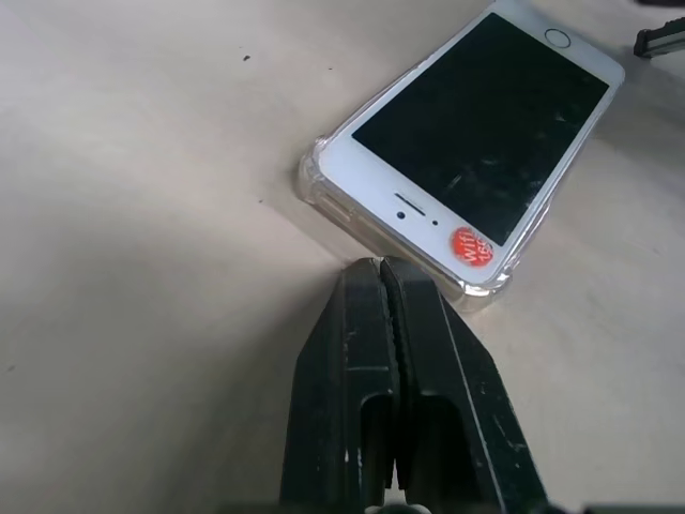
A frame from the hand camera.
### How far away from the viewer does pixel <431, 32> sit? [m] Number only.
0.151

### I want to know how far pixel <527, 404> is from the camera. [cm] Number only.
9.7

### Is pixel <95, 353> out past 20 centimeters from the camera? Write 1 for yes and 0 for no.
0

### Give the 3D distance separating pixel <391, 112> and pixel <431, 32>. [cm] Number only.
5.3

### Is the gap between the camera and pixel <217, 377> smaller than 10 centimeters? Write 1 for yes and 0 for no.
1

